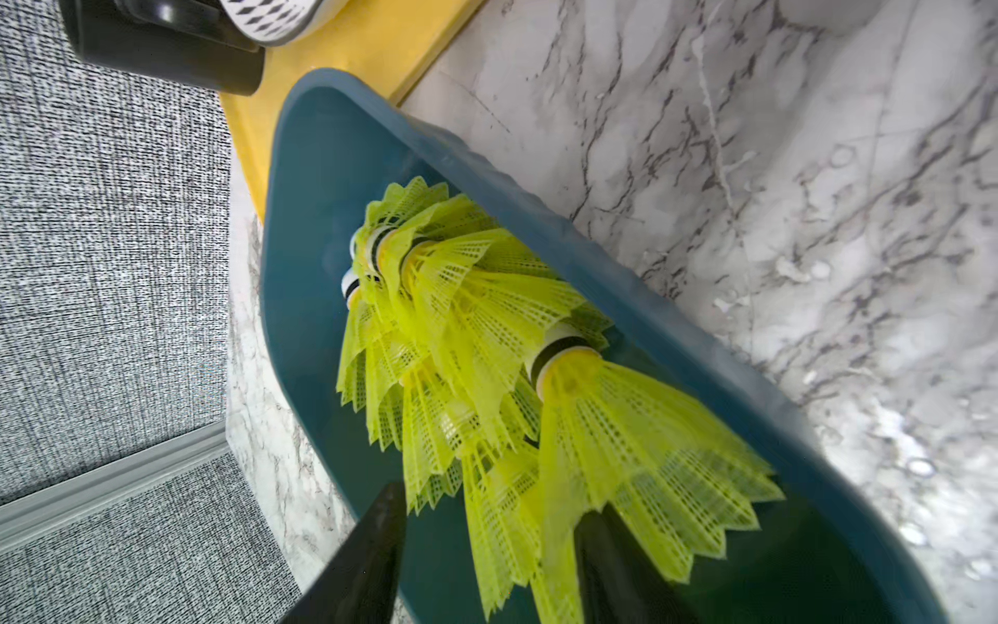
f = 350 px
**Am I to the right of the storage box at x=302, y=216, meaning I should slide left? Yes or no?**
Yes

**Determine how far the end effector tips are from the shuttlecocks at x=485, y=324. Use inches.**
I'd put it at 2.0 inches.

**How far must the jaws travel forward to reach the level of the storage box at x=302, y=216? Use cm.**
12.2 centimeters along the approach axis.

